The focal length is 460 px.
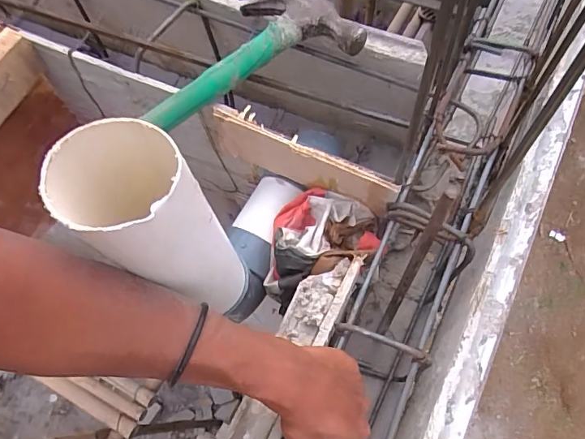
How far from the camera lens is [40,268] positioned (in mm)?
263

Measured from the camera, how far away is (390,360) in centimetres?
54.3

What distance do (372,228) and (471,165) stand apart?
0.775ft

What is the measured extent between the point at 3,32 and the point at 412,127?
18.34 inches

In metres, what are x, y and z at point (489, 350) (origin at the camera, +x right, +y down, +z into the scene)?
(0.180, 0.119, 0.400)

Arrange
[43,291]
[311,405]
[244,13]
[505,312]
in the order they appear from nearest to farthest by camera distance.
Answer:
1. [43,291]
2. [311,405]
3. [505,312]
4. [244,13]

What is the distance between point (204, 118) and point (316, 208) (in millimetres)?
156

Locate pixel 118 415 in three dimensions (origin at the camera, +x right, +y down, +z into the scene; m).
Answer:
(-0.703, 0.803, 1.860)

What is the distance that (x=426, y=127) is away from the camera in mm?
497

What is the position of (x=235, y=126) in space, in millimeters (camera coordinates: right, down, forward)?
(-56, -93, 470)

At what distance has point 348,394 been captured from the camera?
355mm

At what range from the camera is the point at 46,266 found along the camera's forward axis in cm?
26.5

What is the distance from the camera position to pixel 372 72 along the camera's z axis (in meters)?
0.534

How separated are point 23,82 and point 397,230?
1.599 feet

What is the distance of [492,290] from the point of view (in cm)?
42.7

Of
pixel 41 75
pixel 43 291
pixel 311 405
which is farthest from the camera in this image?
pixel 41 75

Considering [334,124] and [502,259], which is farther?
[334,124]

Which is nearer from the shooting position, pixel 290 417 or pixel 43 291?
pixel 43 291

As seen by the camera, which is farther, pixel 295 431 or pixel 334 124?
pixel 334 124

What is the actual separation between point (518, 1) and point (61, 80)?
2.383ft

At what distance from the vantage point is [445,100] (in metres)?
0.510

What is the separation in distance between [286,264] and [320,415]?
164 mm

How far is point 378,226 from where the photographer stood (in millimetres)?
488
